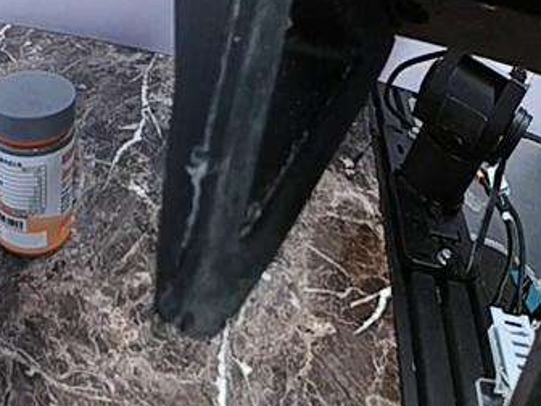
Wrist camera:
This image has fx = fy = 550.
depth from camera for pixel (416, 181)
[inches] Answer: It's roughly 18.4 inches from the lens.
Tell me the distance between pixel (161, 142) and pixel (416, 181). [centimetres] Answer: My estimate is 21.9 centimetres.
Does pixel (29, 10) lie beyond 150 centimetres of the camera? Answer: No.
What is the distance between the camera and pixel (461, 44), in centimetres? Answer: Somewhere near 11.1 centimetres.
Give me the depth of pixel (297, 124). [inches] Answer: About 3.9 inches.
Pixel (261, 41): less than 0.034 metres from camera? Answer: No.
